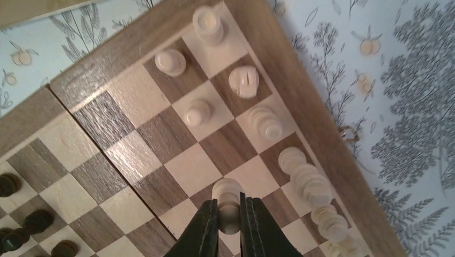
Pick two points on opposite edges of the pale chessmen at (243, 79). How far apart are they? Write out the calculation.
Real size ≈ 1.6 cm
Edge pixels: (243, 66), (243, 98)
Apparent size = 98 - 66 = 32 px
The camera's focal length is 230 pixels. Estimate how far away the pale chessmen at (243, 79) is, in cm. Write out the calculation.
Distance = focal length * real size / apparent size = 230 * 1.6 / 32 = 11.5 cm
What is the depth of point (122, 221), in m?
0.170
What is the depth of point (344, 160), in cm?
16.3
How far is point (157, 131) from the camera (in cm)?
15.4
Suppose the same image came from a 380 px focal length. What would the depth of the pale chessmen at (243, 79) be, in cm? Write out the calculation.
Distance = focal length * real size / apparent size = 380 * 1.6 / 32 = 19.0 cm
